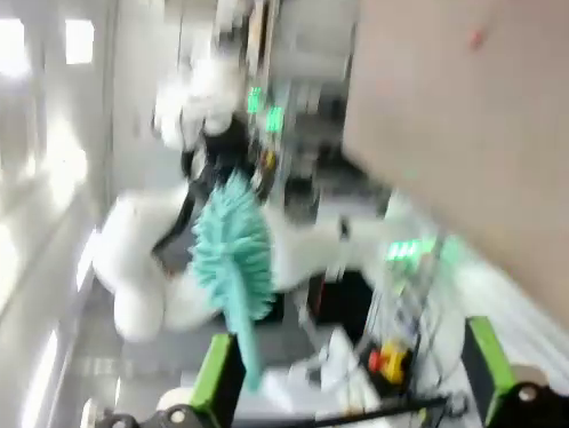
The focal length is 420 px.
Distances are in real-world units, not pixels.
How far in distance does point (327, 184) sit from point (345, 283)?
0.59 meters

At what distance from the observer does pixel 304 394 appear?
101.8 cm

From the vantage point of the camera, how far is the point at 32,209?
9.925ft

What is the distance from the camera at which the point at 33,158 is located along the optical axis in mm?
3025

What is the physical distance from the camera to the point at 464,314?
0.76 meters

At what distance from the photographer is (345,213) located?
99.05 inches

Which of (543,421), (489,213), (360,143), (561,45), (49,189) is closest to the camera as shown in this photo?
(543,421)

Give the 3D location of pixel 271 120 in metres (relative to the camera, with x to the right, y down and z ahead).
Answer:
(-0.075, -0.523, 2.297)

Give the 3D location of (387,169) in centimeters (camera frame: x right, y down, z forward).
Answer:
(20.3, -8.7, 80.0)

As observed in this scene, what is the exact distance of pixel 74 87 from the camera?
397.0 cm

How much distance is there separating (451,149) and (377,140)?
0.862 feet

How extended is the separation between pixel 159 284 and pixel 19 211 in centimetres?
261.3

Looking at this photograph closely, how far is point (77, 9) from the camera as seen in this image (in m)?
3.67

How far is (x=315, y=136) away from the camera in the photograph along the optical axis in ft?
7.59

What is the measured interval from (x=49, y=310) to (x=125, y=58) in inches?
147.80

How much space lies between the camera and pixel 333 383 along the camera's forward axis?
1.09 m

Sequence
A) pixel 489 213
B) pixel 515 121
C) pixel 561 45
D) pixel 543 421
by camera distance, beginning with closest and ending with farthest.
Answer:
1. pixel 543 421
2. pixel 561 45
3. pixel 515 121
4. pixel 489 213

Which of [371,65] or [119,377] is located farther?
[119,377]

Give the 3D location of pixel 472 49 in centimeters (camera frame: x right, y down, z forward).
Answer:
(26.8, -23.6, 52.4)

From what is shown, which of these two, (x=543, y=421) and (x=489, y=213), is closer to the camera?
(x=543, y=421)

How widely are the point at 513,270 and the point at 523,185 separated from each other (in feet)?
0.35

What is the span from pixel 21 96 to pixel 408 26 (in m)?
3.03

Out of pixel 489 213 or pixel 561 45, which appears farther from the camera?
pixel 489 213
